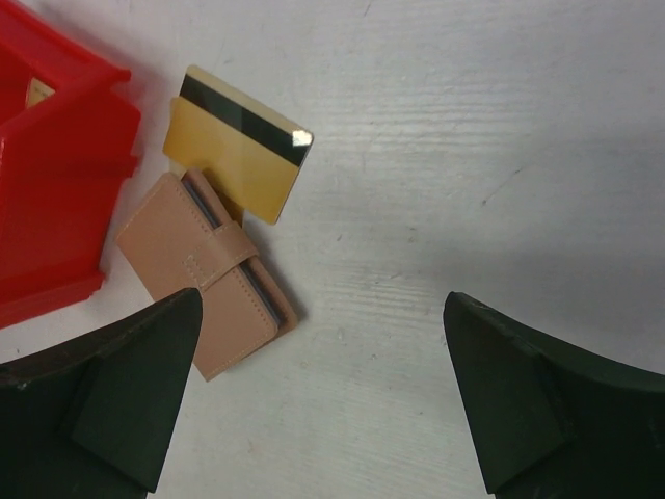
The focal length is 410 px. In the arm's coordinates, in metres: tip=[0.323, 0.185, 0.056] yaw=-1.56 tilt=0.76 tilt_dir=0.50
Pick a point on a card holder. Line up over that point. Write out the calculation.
Card holder: at (169, 241)
Where the gripper would land: (373, 263)
Error right in the picture ≈ -0.110 m
Error up in the picture ≈ 0.005 m
Picture right, in the arm's axes = (cos(yaw), sin(yaw)) = (cos(-1.56), sin(-1.56)) = (0.011, -1.000)
Picture up, in the arm's axes = (-sin(yaw), cos(yaw)) = (1.000, 0.011)
Move = error right × picture right + error up × picture up = -0.110 × (0.011, -1.000) + 0.005 × (1.000, 0.011) = (0.004, 0.110) m
Target = tip + move = (0.323, 0.185) + (0.004, 0.110) = (0.327, 0.295) m
Distance to move = √(0.004² + 0.110²) = 0.110 m
Already lined up (within 0.02 m)? 0.110 ≥ 0.02, so no
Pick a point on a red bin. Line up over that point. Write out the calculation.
Red bin: at (68, 129)
Where the gripper would land: (373, 263)
Error right in the picture ≈ -0.145 m
Error up in the picture ≈ 0.064 m
Picture right, in the arm's axes = (cos(yaw), sin(yaw)) = (cos(-1.56), sin(-1.56)) = (0.011, -1.000)
Picture up, in the arm's axes = (-sin(yaw), cos(yaw)) = (1.000, 0.011)
Move = error right × picture right + error up × picture up = -0.145 × (0.011, -1.000) + 0.064 × (1.000, 0.011) = (0.062, 0.146) m
Target = tip + move = (0.323, 0.185) + (0.062, 0.146) = (0.385, 0.331) m
Distance to move = √(0.062² + 0.146²) = 0.159 m
Already lined up (within 0.02 m)? 0.159 ≥ 0.02, so no
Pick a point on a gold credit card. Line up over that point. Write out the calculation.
Gold credit card: at (250, 151)
Where the gripper would land: (373, 263)
Error right in the picture ≈ -0.069 m
Error up in the picture ≈ 0.054 m
Picture right, in the arm's axes = (cos(yaw), sin(yaw)) = (cos(-1.56), sin(-1.56)) = (0.011, -1.000)
Picture up, in the arm's axes = (-sin(yaw), cos(yaw)) = (1.000, 0.011)
Move = error right × picture right + error up × picture up = -0.069 × (0.011, -1.000) + 0.054 × (1.000, 0.011) = (0.053, 0.070) m
Target = tip + move = (0.323, 0.185) + (0.053, 0.070) = (0.376, 0.255) m
Distance to move = √(0.053² + 0.070²) = 0.088 m
Already lined up (within 0.02 m)? 0.088 ≥ 0.02, so no
